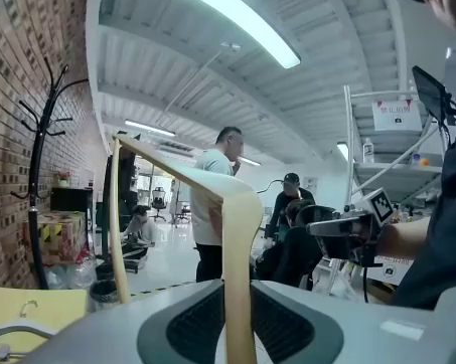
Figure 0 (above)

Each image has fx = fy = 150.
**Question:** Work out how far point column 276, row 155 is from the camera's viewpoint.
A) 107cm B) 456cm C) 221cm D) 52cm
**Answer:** B) 456cm

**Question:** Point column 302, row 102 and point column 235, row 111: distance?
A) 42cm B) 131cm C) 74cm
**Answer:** B) 131cm

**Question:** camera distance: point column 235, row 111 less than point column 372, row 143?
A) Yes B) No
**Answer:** B) No

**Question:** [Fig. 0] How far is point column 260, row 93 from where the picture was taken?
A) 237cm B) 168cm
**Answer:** A) 237cm

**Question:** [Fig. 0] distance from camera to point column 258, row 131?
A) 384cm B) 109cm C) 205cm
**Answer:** A) 384cm

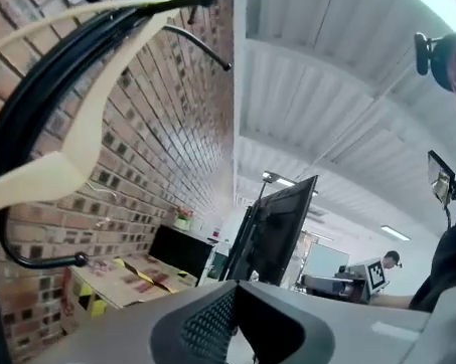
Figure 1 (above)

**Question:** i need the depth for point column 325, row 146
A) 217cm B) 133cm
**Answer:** A) 217cm

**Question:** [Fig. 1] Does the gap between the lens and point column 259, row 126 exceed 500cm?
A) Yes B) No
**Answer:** B) No

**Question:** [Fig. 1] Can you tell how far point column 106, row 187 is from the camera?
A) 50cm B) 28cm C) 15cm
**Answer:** A) 50cm

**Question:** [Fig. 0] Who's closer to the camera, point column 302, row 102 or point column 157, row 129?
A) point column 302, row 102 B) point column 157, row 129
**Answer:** A) point column 302, row 102

